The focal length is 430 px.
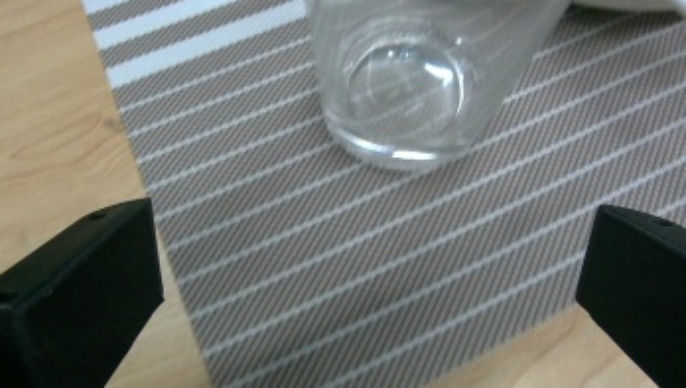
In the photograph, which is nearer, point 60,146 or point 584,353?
point 584,353

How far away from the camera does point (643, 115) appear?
0.554 feet

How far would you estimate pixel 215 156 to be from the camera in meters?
0.16

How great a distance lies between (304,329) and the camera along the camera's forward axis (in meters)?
0.14

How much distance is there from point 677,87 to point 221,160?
18.1cm

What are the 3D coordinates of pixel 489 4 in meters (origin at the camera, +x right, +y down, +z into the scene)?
(0.062, -0.080, 0.185)

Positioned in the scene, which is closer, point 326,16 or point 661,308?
point 661,308

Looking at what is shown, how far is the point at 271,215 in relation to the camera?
153 mm

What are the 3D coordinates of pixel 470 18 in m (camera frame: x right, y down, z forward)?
(0.054, -0.075, 0.185)

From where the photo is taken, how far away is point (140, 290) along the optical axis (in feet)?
0.27

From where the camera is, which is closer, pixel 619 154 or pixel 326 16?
pixel 619 154

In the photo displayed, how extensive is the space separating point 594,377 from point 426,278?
58 millimetres

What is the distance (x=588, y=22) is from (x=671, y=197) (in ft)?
0.27

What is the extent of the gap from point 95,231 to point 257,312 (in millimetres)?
76

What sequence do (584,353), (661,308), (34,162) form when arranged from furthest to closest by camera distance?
(34,162), (584,353), (661,308)

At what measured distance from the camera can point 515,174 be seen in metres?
0.16

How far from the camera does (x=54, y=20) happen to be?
18.9 centimetres

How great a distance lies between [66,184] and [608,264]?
174mm

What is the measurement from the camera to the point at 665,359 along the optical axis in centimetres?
7.3

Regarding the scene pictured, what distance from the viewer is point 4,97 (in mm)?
173

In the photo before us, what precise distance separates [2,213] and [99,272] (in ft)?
0.40

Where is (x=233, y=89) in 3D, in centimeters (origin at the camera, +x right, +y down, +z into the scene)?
(-4.5, -4.3, 17.4)

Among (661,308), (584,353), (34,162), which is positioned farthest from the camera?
(34,162)
